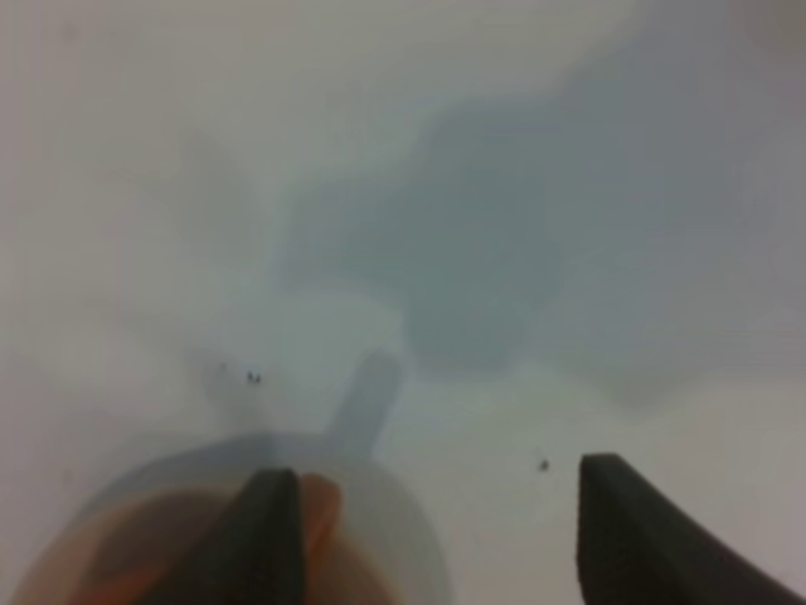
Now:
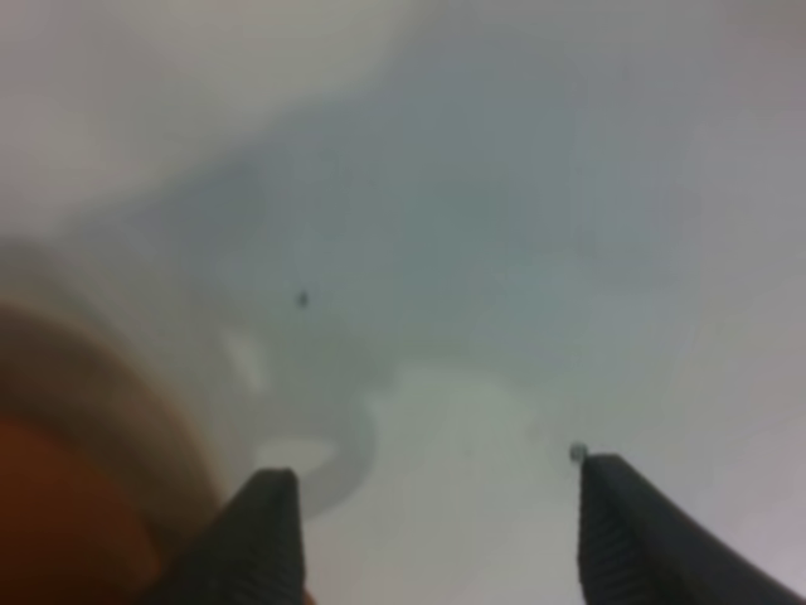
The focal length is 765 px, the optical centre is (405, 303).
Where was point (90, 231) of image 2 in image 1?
[362, 426]
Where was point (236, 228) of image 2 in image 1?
[466, 412]
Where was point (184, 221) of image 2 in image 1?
[428, 410]
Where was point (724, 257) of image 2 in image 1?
out of view
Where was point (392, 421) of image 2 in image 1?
hidden
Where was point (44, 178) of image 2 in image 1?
[330, 391]
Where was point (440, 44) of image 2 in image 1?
[612, 249]
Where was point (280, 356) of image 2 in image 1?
[512, 513]
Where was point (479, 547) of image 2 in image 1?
out of view
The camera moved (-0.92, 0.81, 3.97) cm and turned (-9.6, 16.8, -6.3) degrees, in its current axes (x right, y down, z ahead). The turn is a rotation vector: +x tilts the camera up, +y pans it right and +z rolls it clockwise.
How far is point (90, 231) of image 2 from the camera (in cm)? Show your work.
Same point in image 1: (362, 426)
Lens distortion: small
With the camera's turn undone = (362, 426) rotated by (9.6, -16.8, 6.3) degrees = (121, 281)
Disparity in y = 281 − 231 = 50 px
Pixels from centre = 281 − 303 = -22 px
Depth = (focal length × move down − pixels from centre × move ahead) / disparity = (765 × 0.81 − (-22) × 3.97) / 50 = (619.65 − (-87.34)) / 50 = 706.99 / 50 = 14.1 cm
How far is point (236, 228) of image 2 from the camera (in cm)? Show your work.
Same point in image 1: (466, 412)
Lens distortion: small
With the camera's turn undone = (466, 412) rotated by (9.6, -16.8, 6.3) degrees = (234, 277)
Disparity in y = 277 − 228 = 49 px
Pixels from centre = 277 − 303 = -26 px
Depth = (focal length × move down − pixels from centre × move ahead) / disparity = (765 × 0.81 − (-26) × 3.97) / 49 = (619.65 − (-103.22)) / 49 = 722.87 / 49 = 14.8 cm
